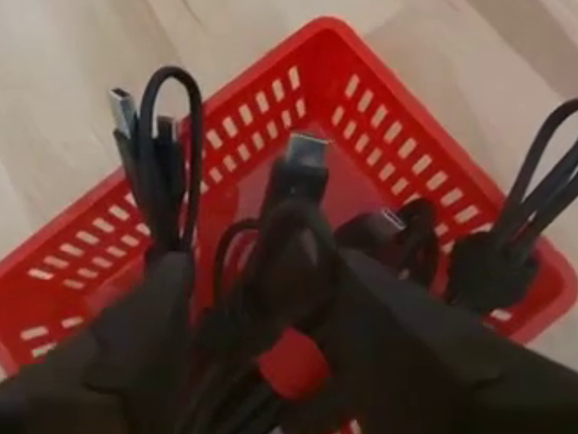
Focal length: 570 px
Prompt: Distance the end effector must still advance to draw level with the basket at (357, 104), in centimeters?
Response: Estimated 9.9 cm.

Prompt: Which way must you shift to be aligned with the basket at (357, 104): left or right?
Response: It's right for the basket at (357, 104).

